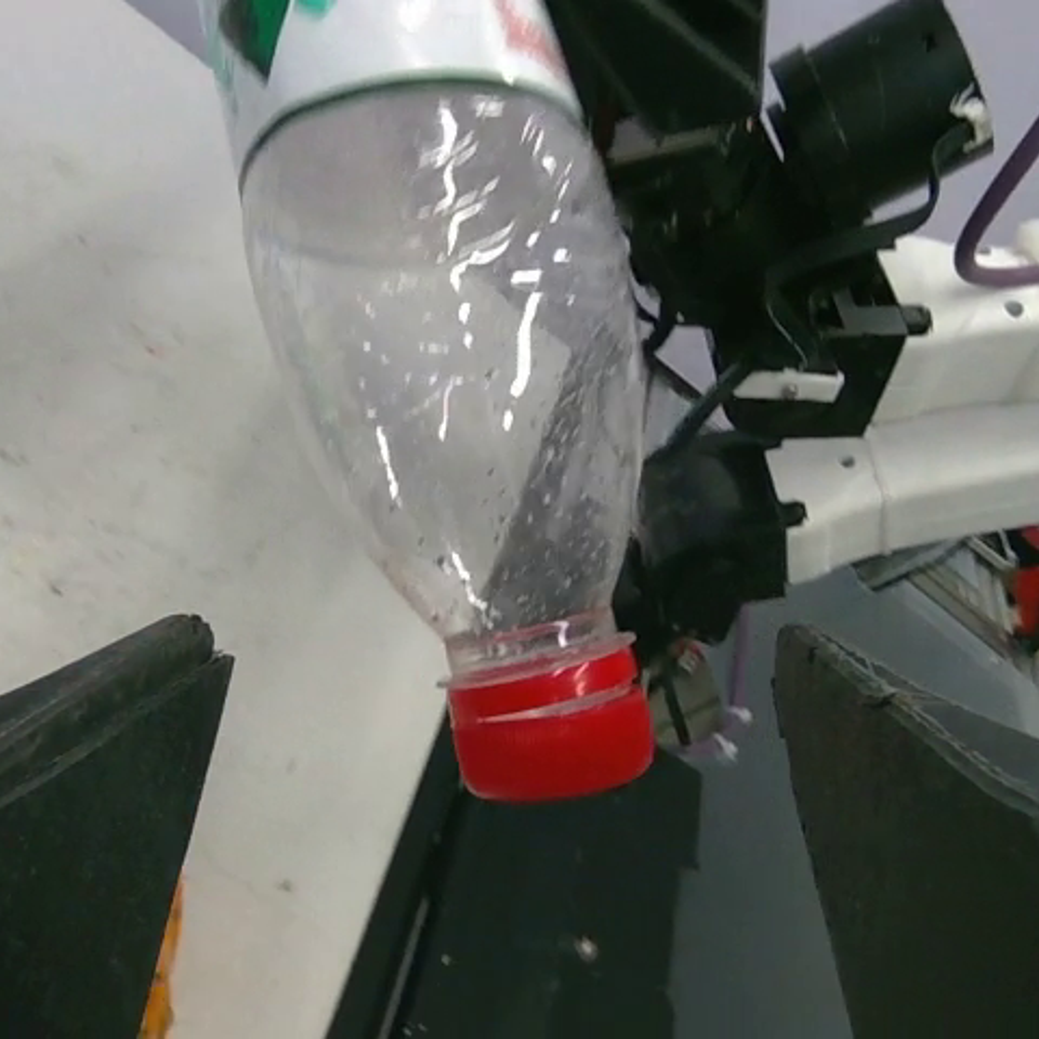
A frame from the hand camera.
Operator: The red cap at [537, 756] width?
Robot: Approx. 19 mm.
Operator: Compute the real length of the red cap at [537, 756].
Robot: Approx. 30 mm.
Operator: Say how far the bottle at [429, 217] is from the red cap at [537, 756].
Robot: Approx. 80 mm.
